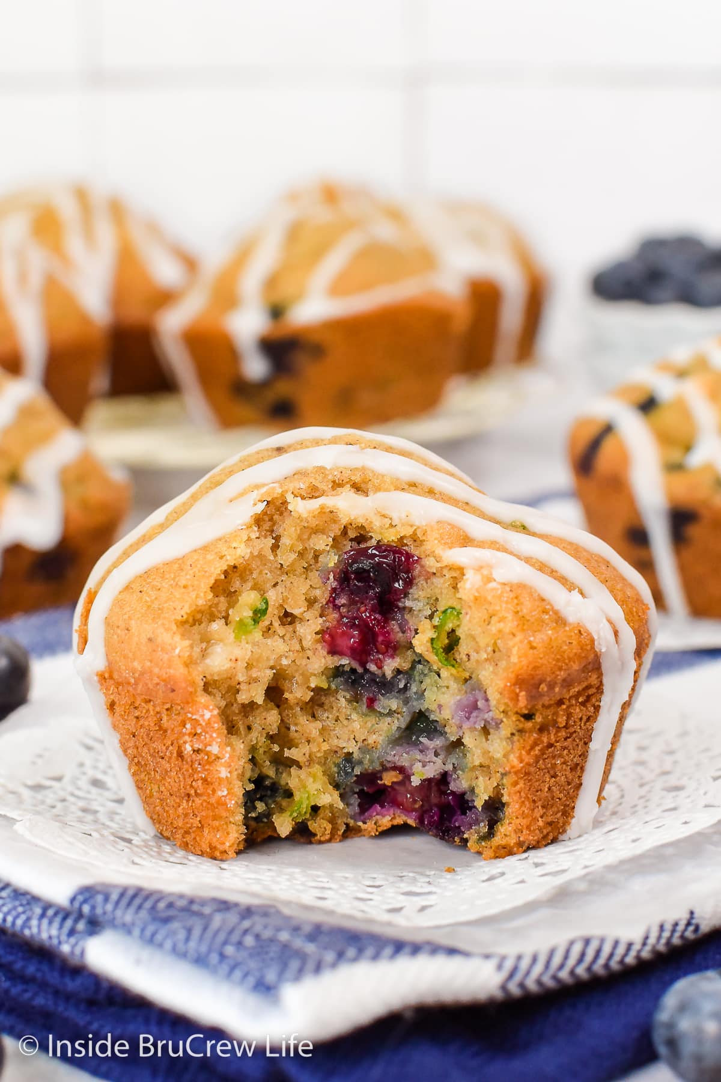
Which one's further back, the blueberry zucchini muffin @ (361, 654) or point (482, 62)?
My answer is point (482, 62).

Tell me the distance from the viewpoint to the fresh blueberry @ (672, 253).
Its depth is about 16.4 inches.

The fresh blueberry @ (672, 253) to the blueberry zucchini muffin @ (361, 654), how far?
~7.1 inches

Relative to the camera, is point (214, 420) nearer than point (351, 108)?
Yes

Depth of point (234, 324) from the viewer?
Somewhere near 16.1 inches.

